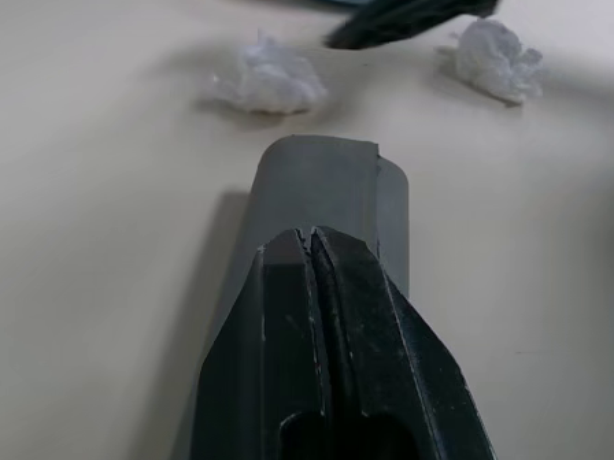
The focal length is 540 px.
The photo places the case near [330, 190] at a depth of 20.2 centimeters.
From the camera's viewpoint, the farther of the spot at pixel [395, 331] and the spot at pixel [180, 249] is the spot at pixel [180, 249].
The estimated depth of the spot at pixel [122, 379] from the camera is 18.2 centimeters.
Of the spot at pixel [134, 356] and the spot at pixel [159, 156], the more remote from the camera is the spot at pixel [159, 156].
